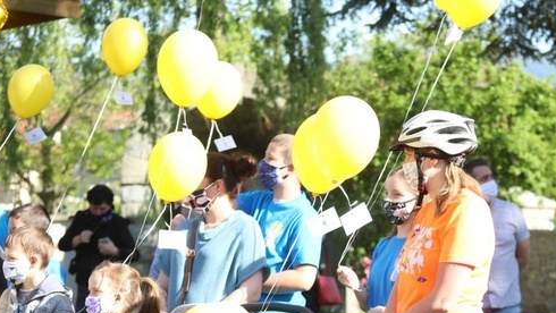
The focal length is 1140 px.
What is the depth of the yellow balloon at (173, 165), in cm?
496.9
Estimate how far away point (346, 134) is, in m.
4.492
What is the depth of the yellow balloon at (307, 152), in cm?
463.7
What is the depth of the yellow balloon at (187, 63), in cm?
530.1
